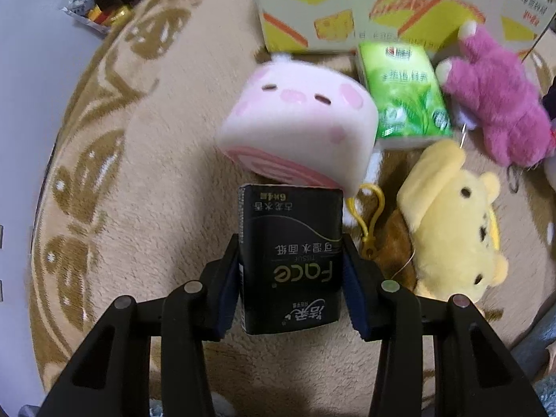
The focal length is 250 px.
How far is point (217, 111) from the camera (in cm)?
16.7
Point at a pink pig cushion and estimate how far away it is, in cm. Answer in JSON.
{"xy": [302, 122], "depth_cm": 10.2}
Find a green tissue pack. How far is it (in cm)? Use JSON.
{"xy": [397, 72], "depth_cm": 13.7}
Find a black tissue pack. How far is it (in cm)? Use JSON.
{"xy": [291, 259], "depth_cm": 9.2}
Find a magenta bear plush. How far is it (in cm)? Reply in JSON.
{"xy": [489, 82], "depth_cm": 11.0}
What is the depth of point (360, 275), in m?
0.083
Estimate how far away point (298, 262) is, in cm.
9.3
